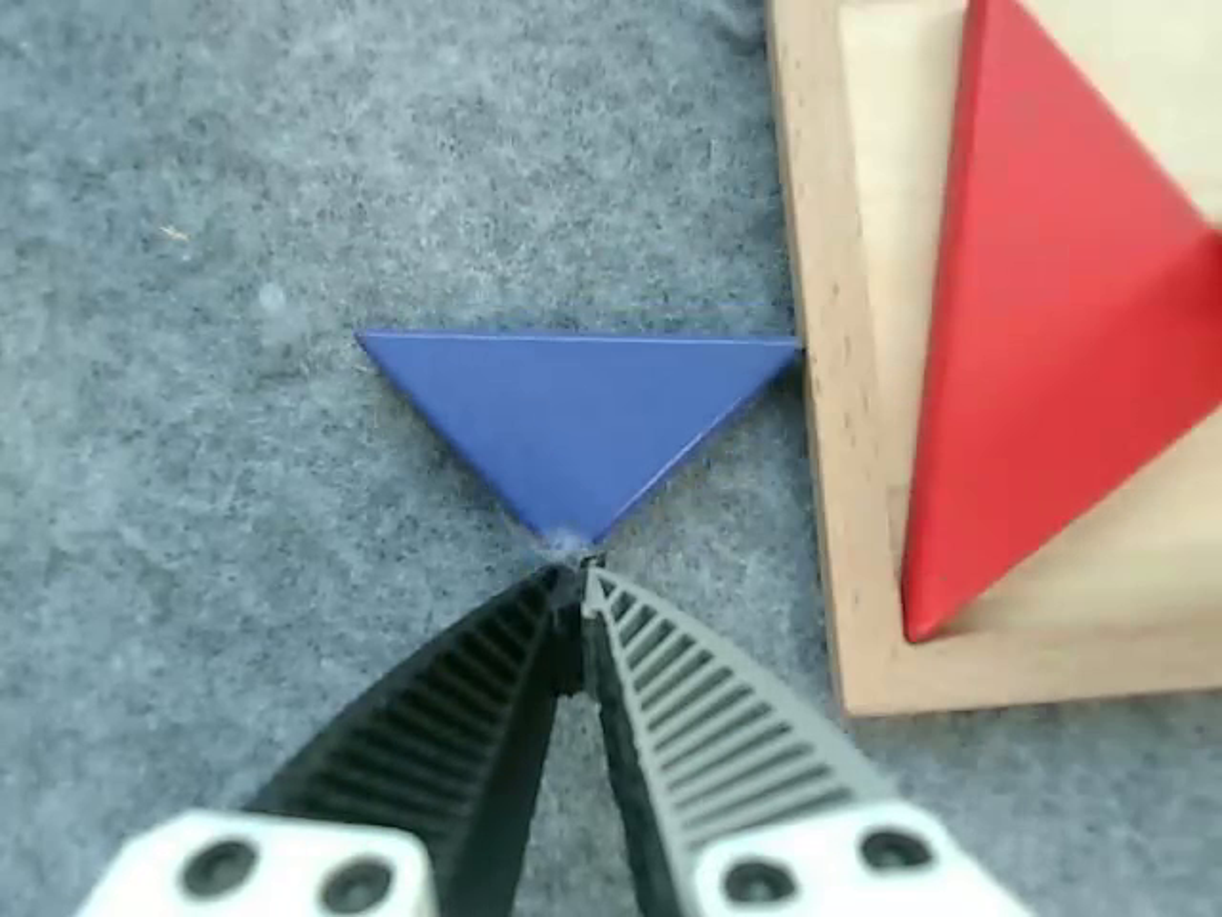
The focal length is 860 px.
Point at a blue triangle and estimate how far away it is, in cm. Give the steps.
Position in the image: (569, 421)
Opposite edges: (574, 535), (578, 336)
Apparent span = √((578 − 574)² + (535 − 336)²) = 199 px
Actual span ≈ 2.9 cm
Depth = focal length × actual span / apparent span = 860 × 2.9 / 199 = 12.5 cm
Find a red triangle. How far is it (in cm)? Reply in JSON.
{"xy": [1075, 339], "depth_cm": 11.6}
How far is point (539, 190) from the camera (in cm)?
12.9
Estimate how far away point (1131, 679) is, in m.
0.117
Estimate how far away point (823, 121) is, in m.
0.124
